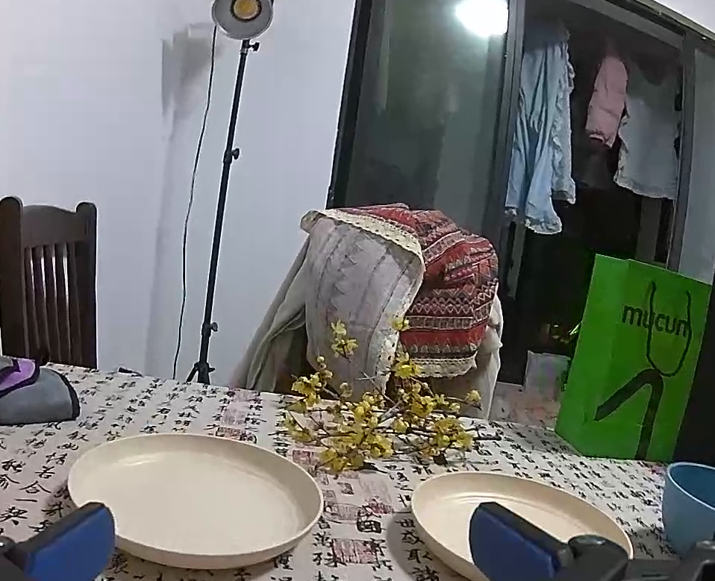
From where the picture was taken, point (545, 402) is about 3.68 m away.
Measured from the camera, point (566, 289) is 3.29 m away.
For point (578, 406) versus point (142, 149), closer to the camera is point (578, 406).
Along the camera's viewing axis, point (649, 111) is 2.90 m out.
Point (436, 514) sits 0.46 m from the camera.
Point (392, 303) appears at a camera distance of 1.14 m.
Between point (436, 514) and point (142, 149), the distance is 1.49 m.
